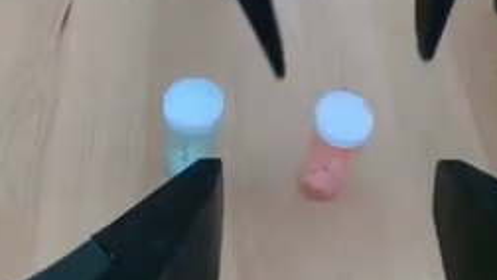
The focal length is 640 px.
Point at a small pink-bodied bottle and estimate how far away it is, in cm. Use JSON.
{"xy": [344, 117], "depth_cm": 28.6}
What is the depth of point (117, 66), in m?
0.365
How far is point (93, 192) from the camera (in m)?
0.316
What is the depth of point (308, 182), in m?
0.322
